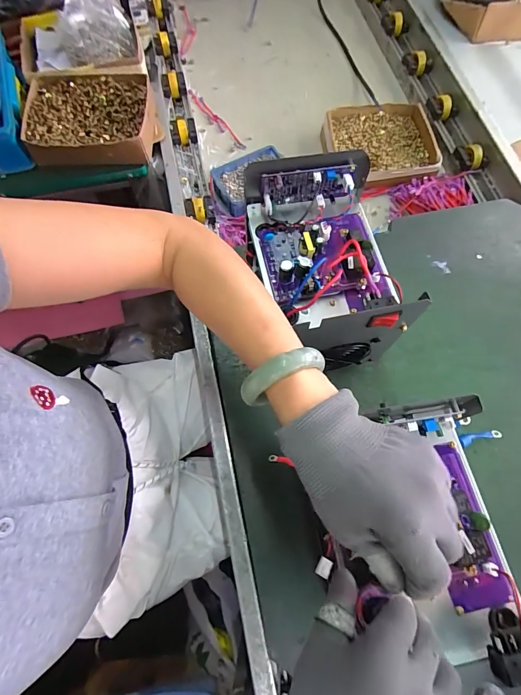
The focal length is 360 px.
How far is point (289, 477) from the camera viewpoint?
1.576 ft

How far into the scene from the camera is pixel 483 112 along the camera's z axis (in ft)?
2.42

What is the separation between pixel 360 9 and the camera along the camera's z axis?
100.4cm

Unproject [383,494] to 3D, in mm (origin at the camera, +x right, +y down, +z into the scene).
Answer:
(74, 89, 220)

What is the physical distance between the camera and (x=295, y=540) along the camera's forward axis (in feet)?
1.47

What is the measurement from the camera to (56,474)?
25.2 centimetres

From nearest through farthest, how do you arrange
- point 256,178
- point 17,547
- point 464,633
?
point 17,547 → point 464,633 → point 256,178

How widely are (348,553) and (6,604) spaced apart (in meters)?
0.26

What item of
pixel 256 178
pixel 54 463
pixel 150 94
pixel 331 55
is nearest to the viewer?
pixel 54 463

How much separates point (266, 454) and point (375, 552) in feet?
0.87

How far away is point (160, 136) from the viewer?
27.89 inches

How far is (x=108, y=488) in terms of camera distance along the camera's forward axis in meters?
0.29

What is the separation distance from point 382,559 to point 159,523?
36.1cm

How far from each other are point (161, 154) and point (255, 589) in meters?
0.75

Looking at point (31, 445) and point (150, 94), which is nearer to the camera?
point (31, 445)

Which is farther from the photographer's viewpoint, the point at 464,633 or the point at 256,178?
the point at 256,178

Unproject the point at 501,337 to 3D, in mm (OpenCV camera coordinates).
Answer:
(369, -15, 557)

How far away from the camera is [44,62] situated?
2.397 ft

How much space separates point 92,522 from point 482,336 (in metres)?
0.57

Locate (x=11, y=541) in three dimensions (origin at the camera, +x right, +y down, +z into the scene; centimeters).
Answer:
(-15.3, 11.9, 22.3)

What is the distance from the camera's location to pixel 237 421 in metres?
0.51

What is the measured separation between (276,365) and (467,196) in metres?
0.68

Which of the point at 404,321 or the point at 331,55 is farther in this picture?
the point at 331,55
